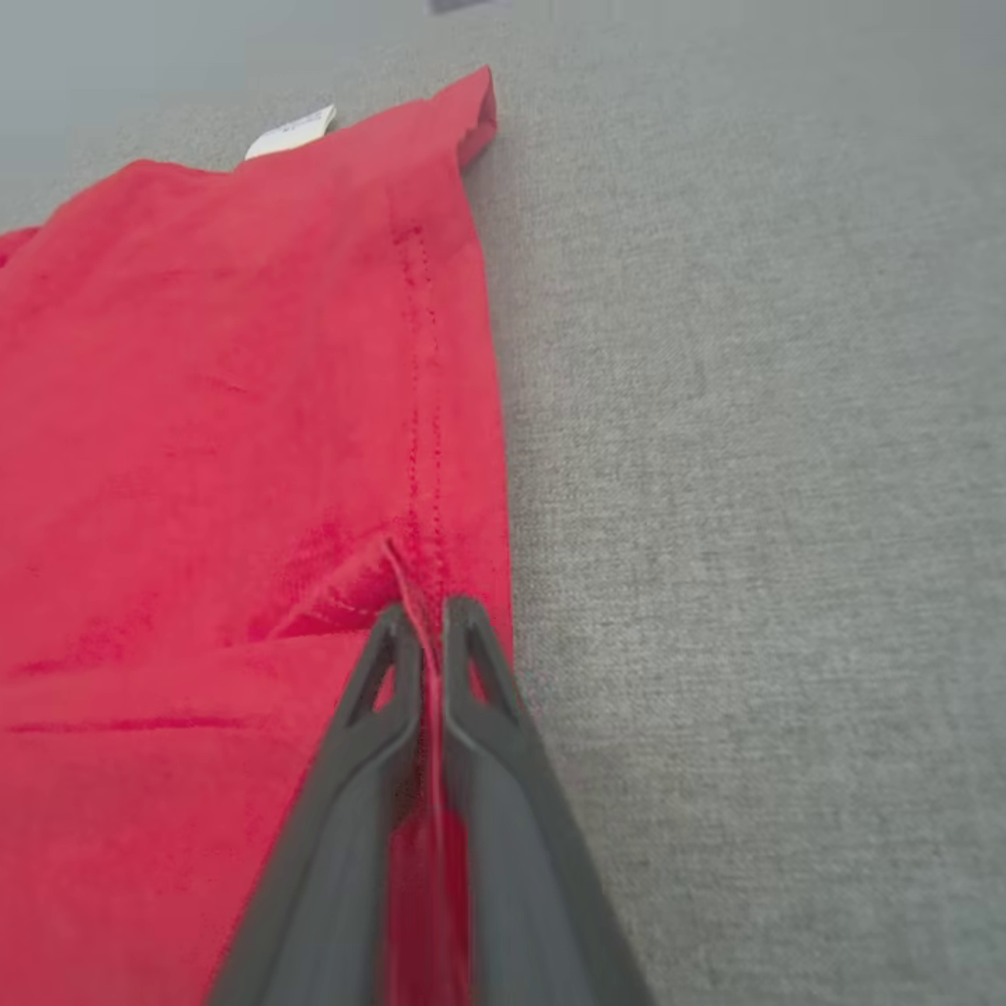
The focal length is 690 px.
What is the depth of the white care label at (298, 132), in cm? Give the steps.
Physical span ≈ 3.1 cm
Edges: (246, 154), (332, 118)
Span in the image = sqrt((332 - 246)^2 + (154 - 118)^2) = 93 px
Depth = focal length * physical span / span in the image = 690 * 3.1 / 93 = 23.0 cm
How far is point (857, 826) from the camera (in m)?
0.102
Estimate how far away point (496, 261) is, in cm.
17.3
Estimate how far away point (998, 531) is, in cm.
11.2
